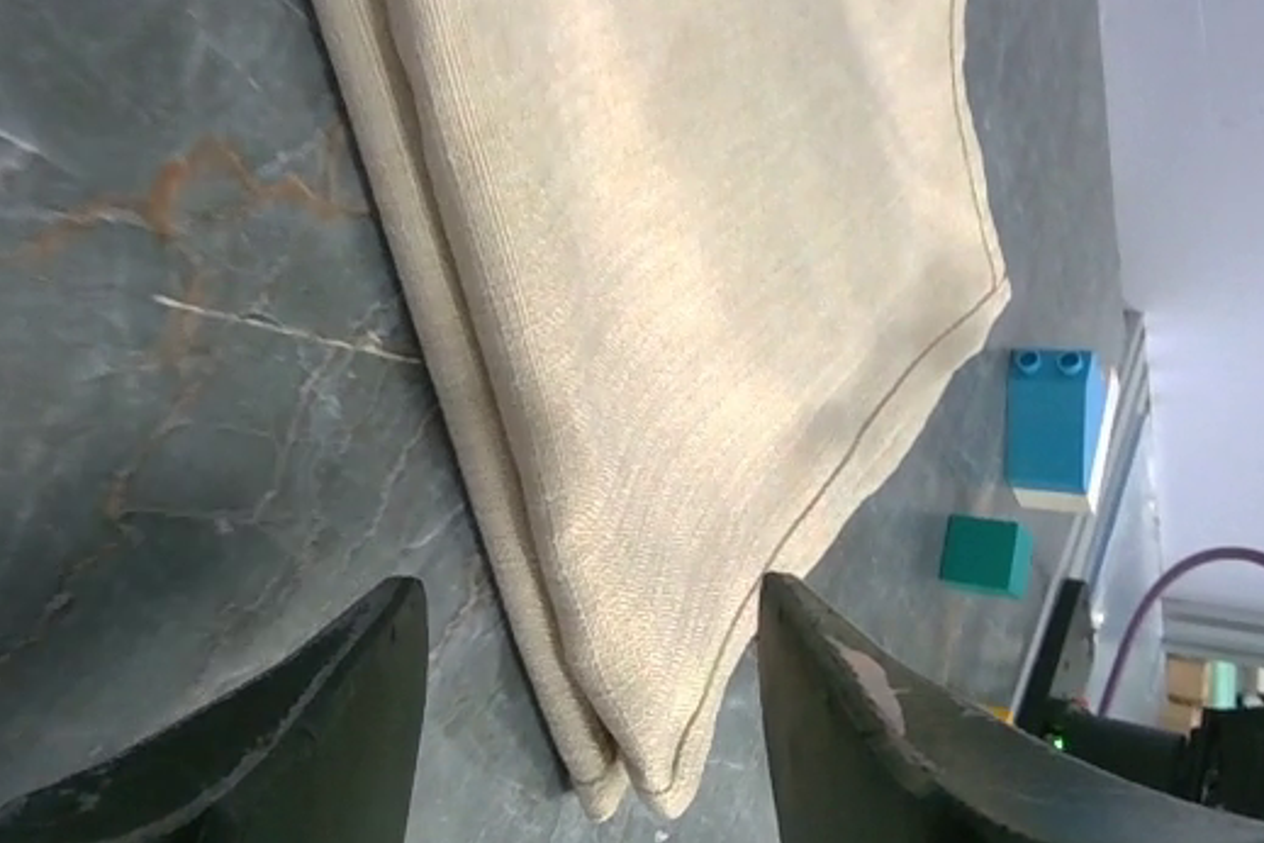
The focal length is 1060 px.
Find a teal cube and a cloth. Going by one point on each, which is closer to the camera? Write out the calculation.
Teal cube: at (990, 544), depth ≈ 38.3 cm
Cloth: at (646, 54), depth ≈ 21.1 cm
Comparison: 21.1 < 38.3
Closer: cloth
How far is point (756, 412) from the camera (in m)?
0.259
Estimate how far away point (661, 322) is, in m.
0.224
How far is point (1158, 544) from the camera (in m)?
0.782
